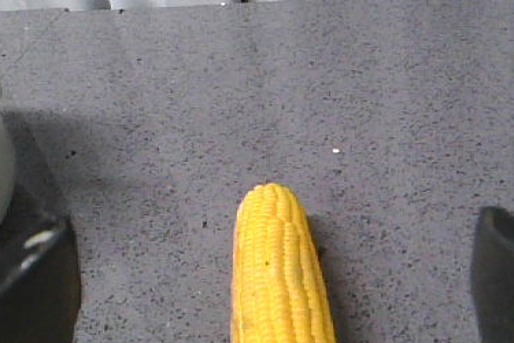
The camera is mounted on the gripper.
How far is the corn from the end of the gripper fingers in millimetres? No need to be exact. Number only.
208
